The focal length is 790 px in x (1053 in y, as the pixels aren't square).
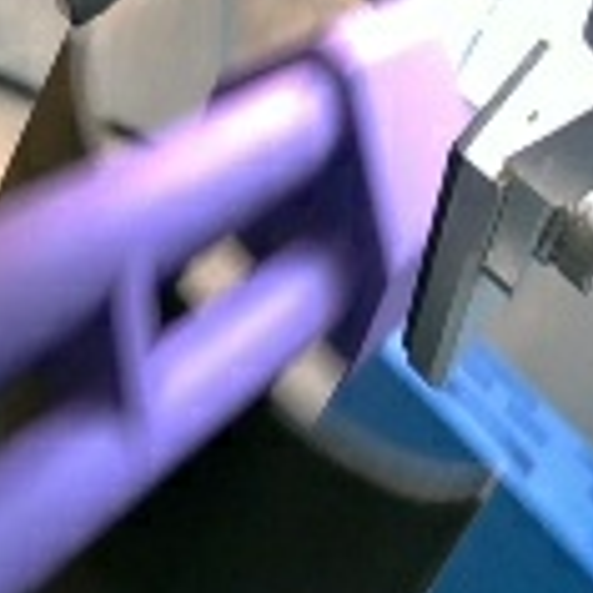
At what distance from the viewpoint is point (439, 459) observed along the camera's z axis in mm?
297

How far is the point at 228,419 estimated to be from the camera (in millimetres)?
160

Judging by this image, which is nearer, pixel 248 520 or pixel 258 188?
pixel 258 188

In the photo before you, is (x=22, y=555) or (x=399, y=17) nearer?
(x=22, y=555)

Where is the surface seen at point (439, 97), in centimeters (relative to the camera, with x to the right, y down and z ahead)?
(3.1, -3.3, 17.5)

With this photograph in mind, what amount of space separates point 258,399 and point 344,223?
3.2cm

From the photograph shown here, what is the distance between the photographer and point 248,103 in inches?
5.53

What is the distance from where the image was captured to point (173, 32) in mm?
559

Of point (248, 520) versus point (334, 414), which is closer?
point (248, 520)

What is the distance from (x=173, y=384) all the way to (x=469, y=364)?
1.047ft

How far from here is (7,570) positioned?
10.4 cm

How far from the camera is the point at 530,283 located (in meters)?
0.565

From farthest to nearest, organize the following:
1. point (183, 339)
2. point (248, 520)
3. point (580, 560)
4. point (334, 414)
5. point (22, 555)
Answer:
point (334, 414) > point (580, 560) > point (248, 520) > point (183, 339) > point (22, 555)

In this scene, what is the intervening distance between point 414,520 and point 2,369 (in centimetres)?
7.8

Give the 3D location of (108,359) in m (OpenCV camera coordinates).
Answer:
(-0.029, 0.007, 0.117)

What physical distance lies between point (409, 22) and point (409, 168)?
2.5 centimetres

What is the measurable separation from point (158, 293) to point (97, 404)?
4.9 centimetres

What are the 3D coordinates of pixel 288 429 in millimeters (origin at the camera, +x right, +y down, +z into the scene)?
(-2, 20, 155)

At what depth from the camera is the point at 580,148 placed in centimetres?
10.7

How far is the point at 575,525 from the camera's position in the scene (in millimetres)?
309

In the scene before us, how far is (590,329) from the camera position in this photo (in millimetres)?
551

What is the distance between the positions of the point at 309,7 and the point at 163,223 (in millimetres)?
542

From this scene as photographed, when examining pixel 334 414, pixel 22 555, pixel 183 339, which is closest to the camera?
pixel 22 555
